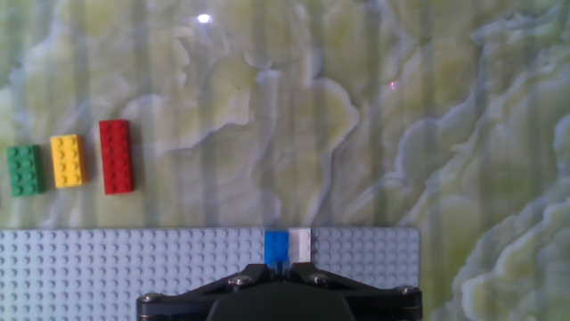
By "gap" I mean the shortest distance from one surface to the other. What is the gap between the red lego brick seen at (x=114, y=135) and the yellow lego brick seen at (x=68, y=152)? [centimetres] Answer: 1.1
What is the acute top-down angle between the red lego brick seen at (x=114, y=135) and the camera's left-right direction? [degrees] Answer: 85
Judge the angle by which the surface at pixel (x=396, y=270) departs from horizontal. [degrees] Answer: 1
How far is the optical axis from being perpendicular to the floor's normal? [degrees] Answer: 85
